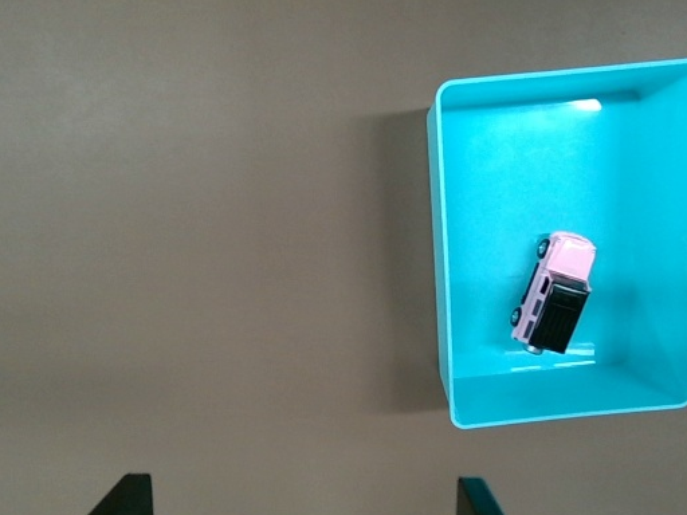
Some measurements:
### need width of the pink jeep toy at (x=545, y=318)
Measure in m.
0.059 m

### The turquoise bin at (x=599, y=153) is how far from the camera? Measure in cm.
54.8 cm

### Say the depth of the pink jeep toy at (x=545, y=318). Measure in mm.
534 mm

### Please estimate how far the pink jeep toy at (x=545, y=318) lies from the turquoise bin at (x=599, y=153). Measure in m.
0.186 m

